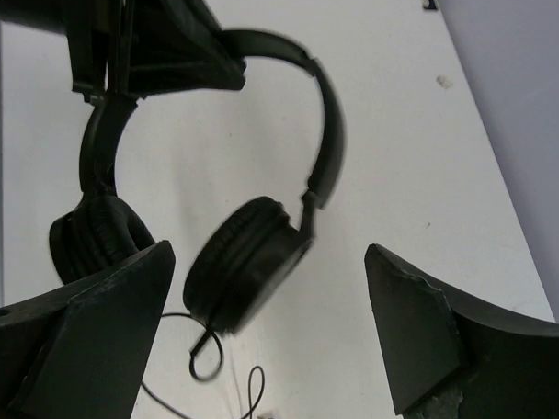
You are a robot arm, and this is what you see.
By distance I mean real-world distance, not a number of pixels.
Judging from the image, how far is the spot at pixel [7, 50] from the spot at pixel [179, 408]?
About 0.453 m.
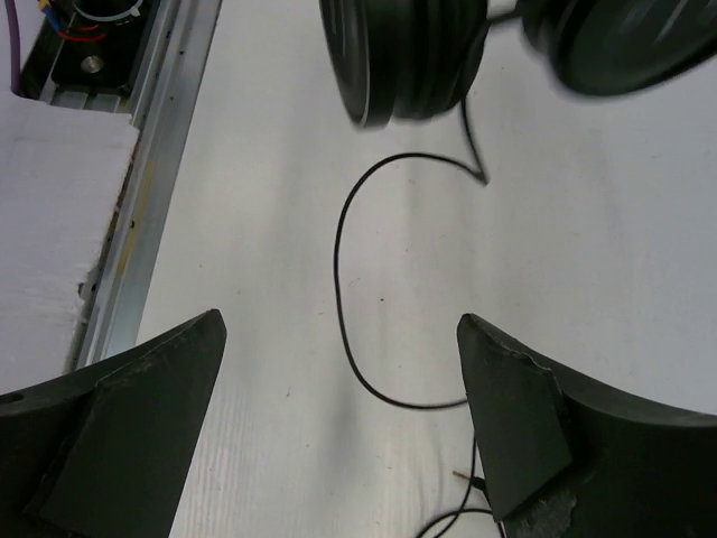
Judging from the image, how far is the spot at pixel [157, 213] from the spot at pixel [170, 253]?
About 0.042 m.
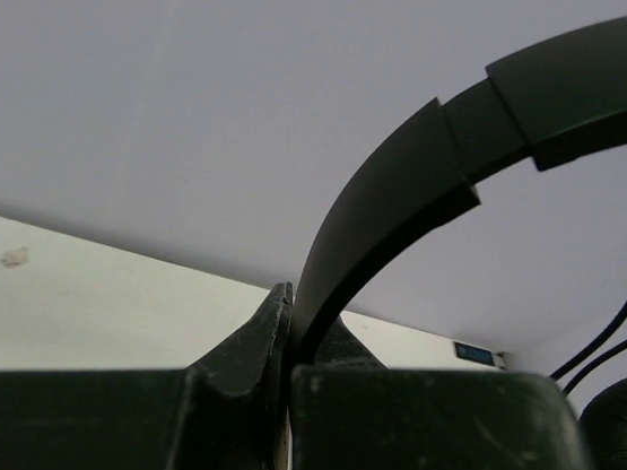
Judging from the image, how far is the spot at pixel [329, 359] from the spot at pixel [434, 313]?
About 0.728 m.
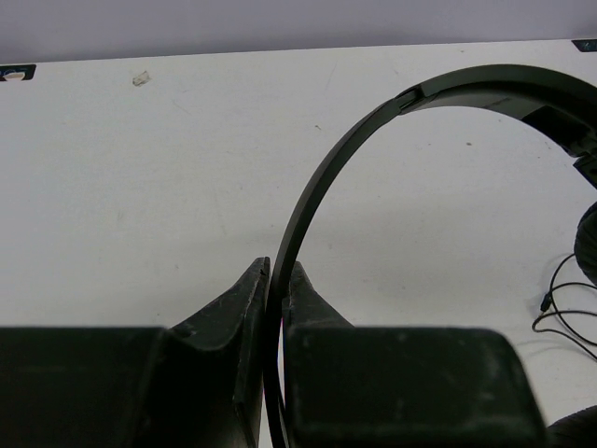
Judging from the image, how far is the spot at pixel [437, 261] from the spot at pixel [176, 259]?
About 0.285 m.
